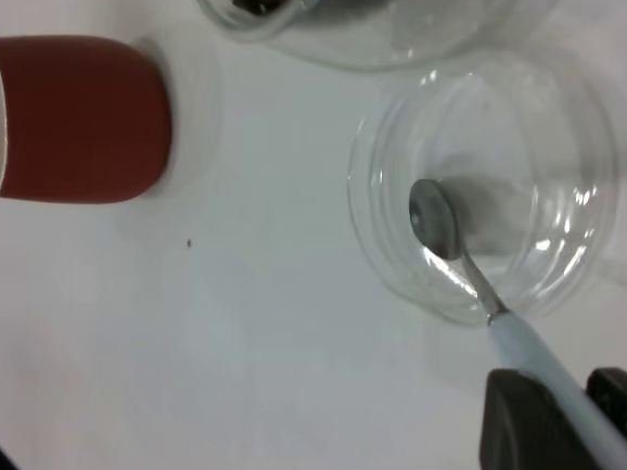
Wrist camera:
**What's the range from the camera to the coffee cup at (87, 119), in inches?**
13.2

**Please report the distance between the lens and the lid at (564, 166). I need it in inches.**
7.5

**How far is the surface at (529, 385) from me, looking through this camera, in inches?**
4.5

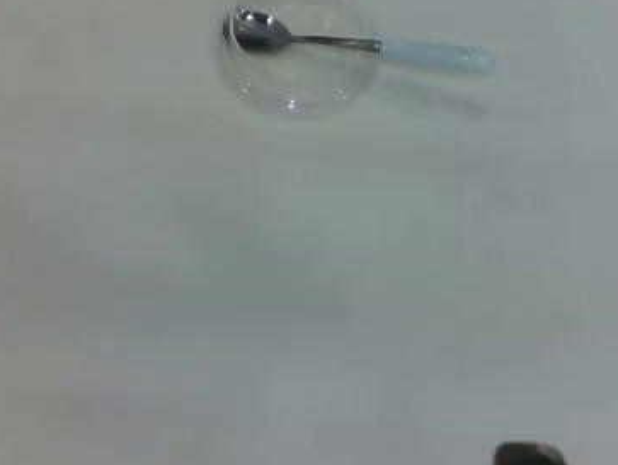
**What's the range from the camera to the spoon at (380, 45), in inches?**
22.2

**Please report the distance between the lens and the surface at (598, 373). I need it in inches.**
19.2

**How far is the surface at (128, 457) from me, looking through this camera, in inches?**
18.3

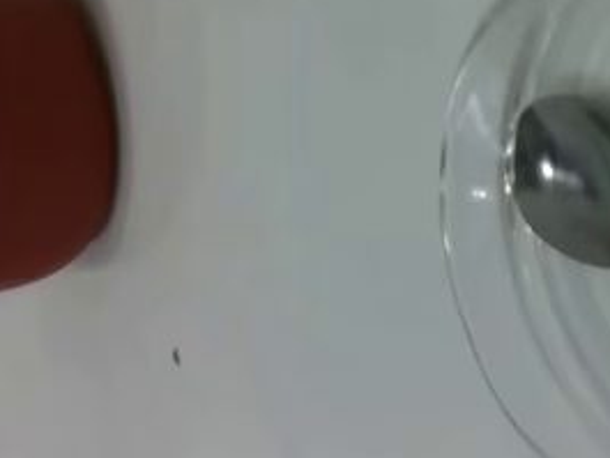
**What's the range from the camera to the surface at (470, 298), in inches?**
9.8

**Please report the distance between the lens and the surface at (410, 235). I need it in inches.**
10.4

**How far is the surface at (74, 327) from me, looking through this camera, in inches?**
16.9

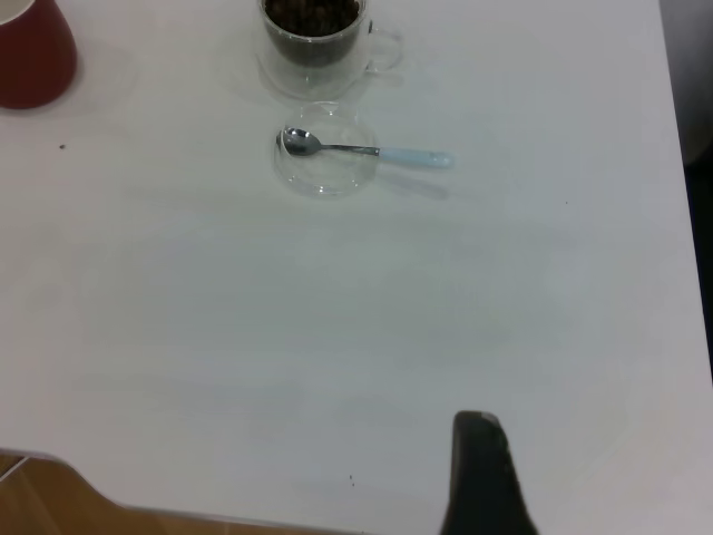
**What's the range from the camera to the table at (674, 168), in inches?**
22.6

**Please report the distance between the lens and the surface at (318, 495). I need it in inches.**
17.5

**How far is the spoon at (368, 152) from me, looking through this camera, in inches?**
22.2

